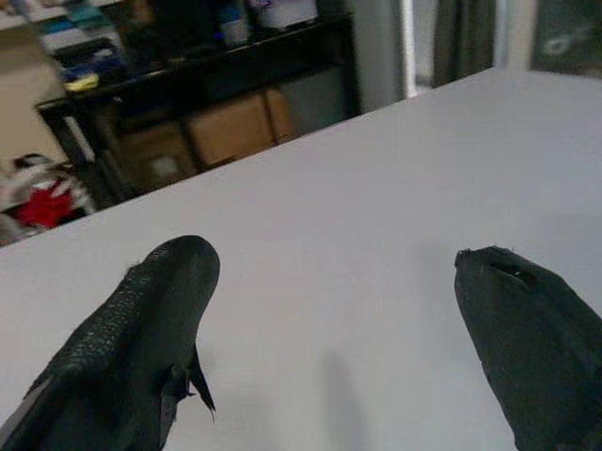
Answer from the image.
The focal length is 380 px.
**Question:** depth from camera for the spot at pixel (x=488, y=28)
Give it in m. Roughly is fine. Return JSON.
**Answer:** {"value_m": 1.12}

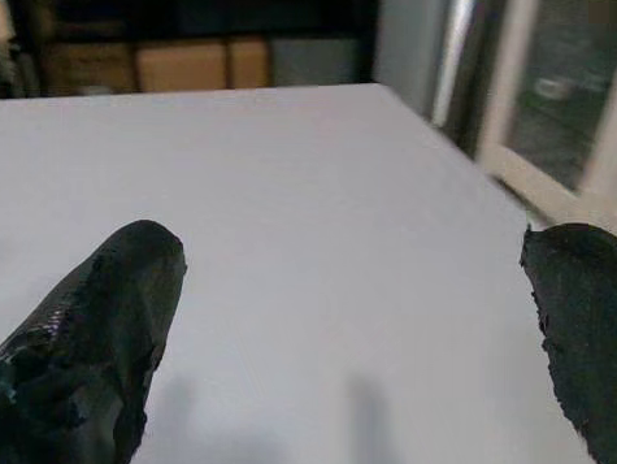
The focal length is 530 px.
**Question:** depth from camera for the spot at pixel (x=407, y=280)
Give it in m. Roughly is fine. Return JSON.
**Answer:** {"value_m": 0.31}

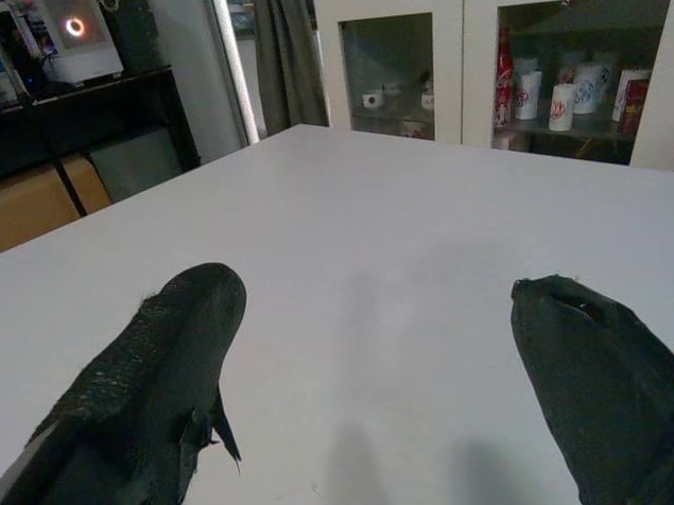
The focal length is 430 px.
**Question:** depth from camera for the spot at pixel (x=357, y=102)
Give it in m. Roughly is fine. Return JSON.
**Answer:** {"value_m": 1.02}

